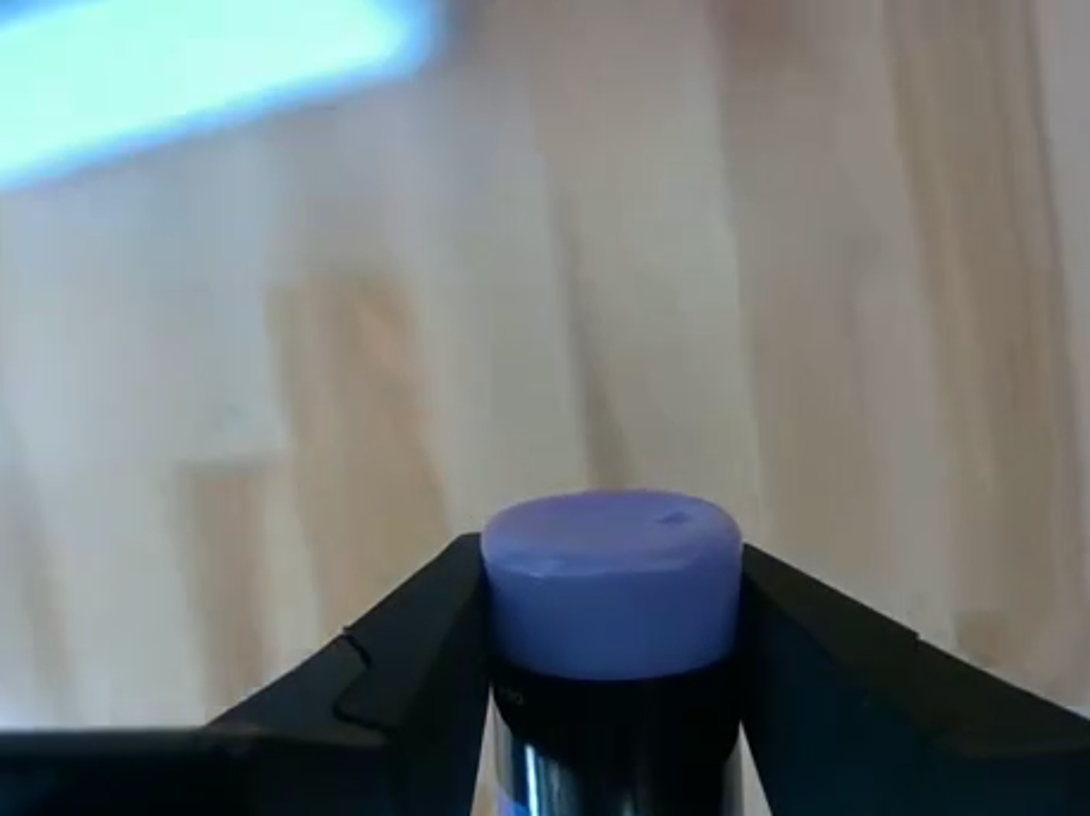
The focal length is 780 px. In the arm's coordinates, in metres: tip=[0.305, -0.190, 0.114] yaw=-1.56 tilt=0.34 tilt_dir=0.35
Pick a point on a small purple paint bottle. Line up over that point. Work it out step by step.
Small purple paint bottle: at (611, 561)
Going straight down, the gripper lands at: (607, 571)
Error right in the picture ≈ 0.001 m
Error up in the picture ≈ 0.006 m
Picture right, in the arm's axes = (cos(yaw), sin(yaw)) = (cos(-1.56), sin(-1.56)) = (0.011, -1.000)
Picture up, in the arm's axes = (-sin(yaw), cos(yaw)) = (1.000, 0.011)
Move = error right × picture right + error up × picture up = 0.001 × (0.011, -1.000) + 0.006 × (1.000, 0.011) = (0.006, -0.001) m
Target = tip + move = (0.305, -0.190) + (0.006, -0.001) = (0.311, -0.191) m
Distance to move = √(0.006² + (-0.001)²) = 0.006 m
Lined up already (within 0.02 m)? 0.006 < 0.02, so yes
